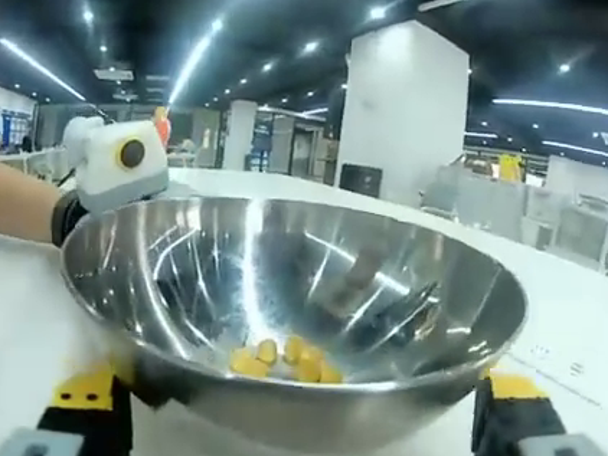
Input: Camera distance of point column 401, row 121?
a. 2.7 meters b. 4.8 meters
Output: a. 2.7 meters
Input: Nearer to camera: point column 493, row 380, or point column 363, row 186?
a. point column 493, row 380 b. point column 363, row 186
Output: a. point column 493, row 380
Input: What's the range from the camera to point column 399, row 134?
a. 2.8 meters b. 0.6 meters c. 1.3 meters d. 6.0 meters
Output: a. 2.8 meters
Input: From this vantage point, how far off is point column 542, row 101?
a. 3.5 meters b. 1.0 meters c. 6.5 meters d. 1.9 meters
Output: a. 3.5 meters
Input: What's the distance from my viewpoint to point column 456, row 161?
a. 0.8 meters b. 4.1 meters c. 1.4 meters d. 2.4 meters
Output: d. 2.4 meters
Input: how far away is point column 154, row 42 from the camera in this shot
a. 3.9 meters b. 8.1 meters c. 0.9 meters d. 1.8 meters
Output: a. 3.9 meters
